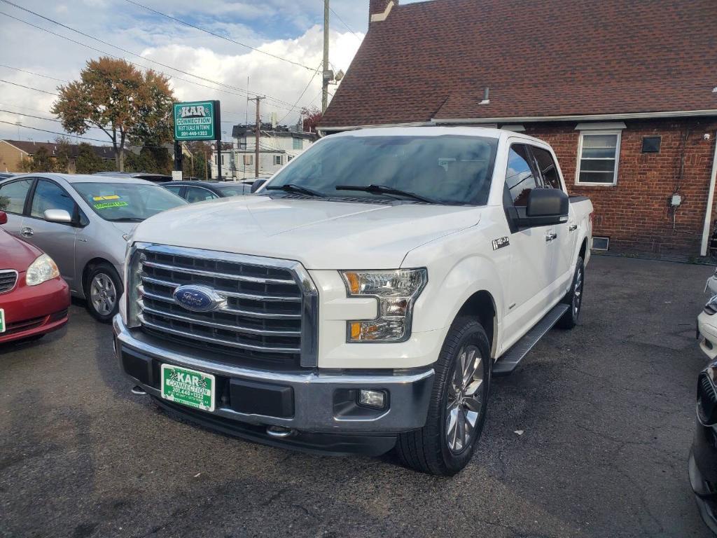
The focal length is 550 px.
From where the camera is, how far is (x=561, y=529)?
254 cm

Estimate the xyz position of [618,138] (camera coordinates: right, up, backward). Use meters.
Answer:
(6.15, 3.09, -13.00)

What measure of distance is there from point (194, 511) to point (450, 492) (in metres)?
1.28

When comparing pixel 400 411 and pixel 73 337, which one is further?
pixel 73 337

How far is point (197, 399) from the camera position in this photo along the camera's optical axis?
2.62 m

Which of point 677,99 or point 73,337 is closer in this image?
point 73,337

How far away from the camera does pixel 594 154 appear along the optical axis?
13.4 metres

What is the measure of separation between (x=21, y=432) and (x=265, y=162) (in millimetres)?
69714

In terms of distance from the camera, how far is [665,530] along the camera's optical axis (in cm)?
255

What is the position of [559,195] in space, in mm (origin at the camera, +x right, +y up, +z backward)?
(1282, 470, -3498)

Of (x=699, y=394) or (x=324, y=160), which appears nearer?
(x=699, y=394)

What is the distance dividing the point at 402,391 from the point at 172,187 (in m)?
8.30

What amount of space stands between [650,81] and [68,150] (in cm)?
6600

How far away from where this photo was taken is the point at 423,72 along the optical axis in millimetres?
16719

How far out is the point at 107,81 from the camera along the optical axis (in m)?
53.3

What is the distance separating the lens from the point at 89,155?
185 ft

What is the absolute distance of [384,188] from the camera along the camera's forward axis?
3549 mm

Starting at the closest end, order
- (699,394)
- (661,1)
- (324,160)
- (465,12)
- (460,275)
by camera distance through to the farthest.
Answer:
(699,394) < (460,275) < (324,160) < (661,1) < (465,12)

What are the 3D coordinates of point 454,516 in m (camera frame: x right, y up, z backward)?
(0.46, -1.18, -2.62)

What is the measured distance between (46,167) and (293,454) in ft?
216

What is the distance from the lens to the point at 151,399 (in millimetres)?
3686

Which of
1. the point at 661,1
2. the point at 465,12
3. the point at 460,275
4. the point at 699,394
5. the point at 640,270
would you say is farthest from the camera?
the point at 465,12

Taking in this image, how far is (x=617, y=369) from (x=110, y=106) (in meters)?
58.0
